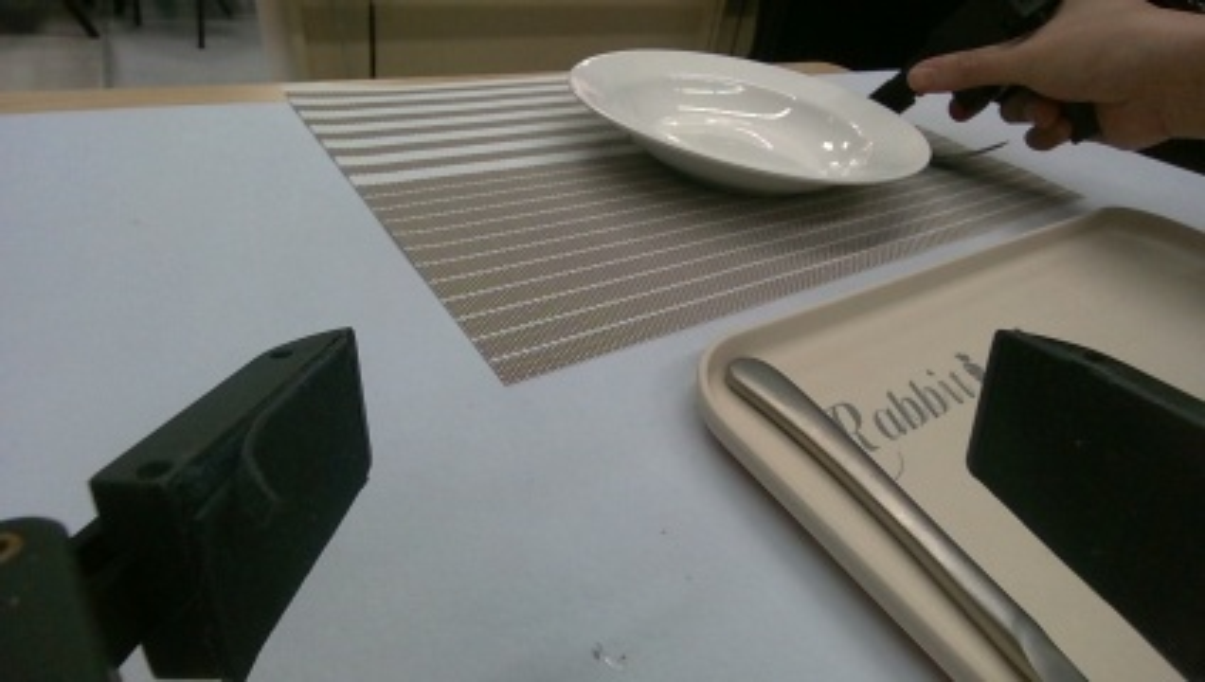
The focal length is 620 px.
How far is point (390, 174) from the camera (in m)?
0.307
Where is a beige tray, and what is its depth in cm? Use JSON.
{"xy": [1092, 282], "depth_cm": 31.8}
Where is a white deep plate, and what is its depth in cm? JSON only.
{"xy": [760, 129], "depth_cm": 42.1}
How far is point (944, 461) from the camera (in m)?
0.197
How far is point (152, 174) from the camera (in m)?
0.273
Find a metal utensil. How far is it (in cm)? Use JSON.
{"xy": [760, 382], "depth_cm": 20.6}
